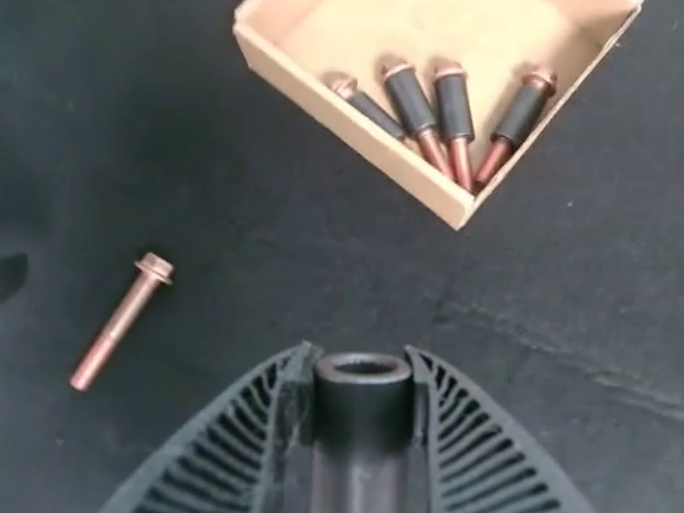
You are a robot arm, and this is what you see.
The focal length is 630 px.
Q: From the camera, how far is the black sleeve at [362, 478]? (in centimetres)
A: It's roughly 12.4 centimetres from the lens.
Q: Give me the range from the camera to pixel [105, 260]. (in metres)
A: Approximately 0.346 metres.
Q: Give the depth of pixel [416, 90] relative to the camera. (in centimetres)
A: 34.6 centimetres, roughly.
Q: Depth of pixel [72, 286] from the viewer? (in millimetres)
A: That's 343 millimetres.
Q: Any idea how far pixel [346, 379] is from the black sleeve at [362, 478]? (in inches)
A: Best guess: 0.8 inches.
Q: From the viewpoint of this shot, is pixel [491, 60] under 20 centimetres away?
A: no
